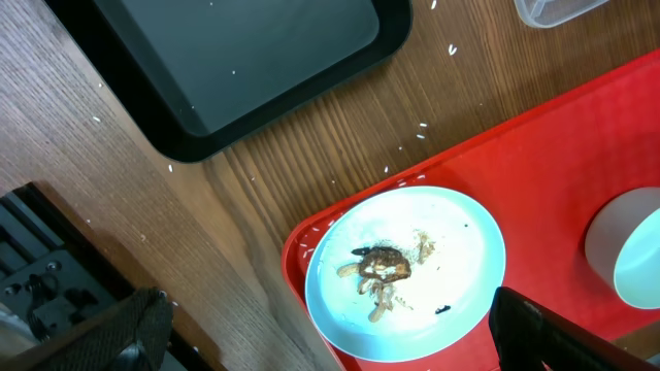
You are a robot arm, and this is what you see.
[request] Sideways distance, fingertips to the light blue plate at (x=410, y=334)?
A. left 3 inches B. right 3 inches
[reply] B
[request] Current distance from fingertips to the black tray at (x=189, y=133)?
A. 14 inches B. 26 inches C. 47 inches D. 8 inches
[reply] D
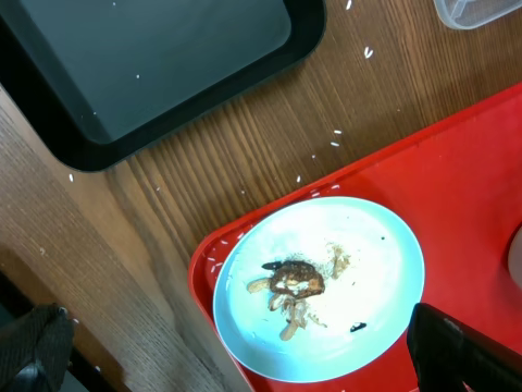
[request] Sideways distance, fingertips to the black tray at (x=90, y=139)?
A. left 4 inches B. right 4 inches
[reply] A
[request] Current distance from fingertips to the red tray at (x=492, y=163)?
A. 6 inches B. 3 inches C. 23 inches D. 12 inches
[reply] D
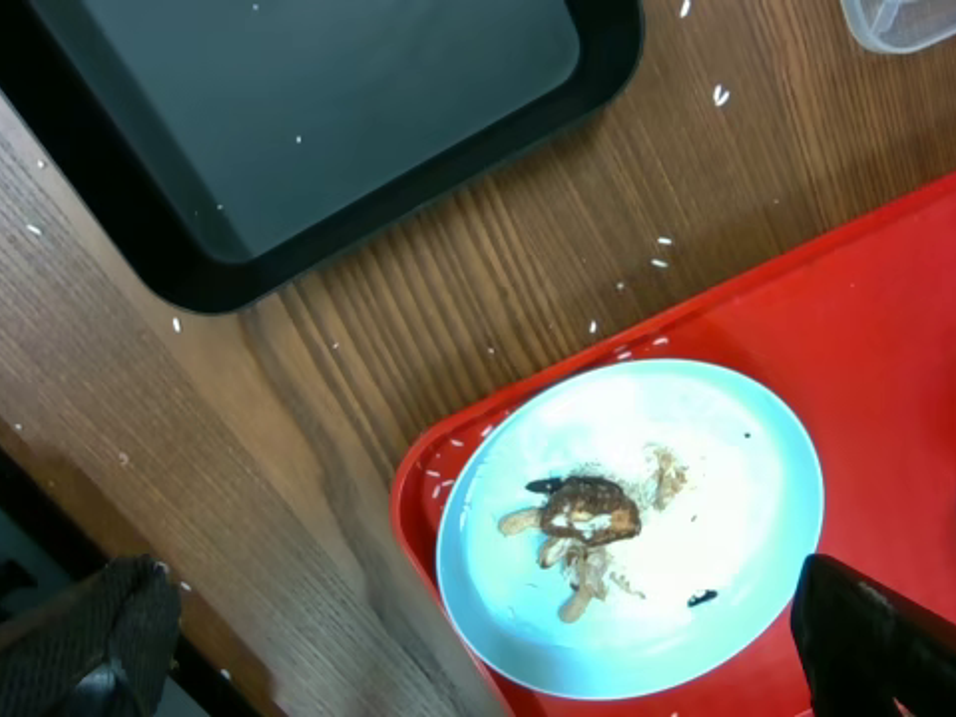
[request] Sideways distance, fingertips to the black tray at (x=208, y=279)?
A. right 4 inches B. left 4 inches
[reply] B
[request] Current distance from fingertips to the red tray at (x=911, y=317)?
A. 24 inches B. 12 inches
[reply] B
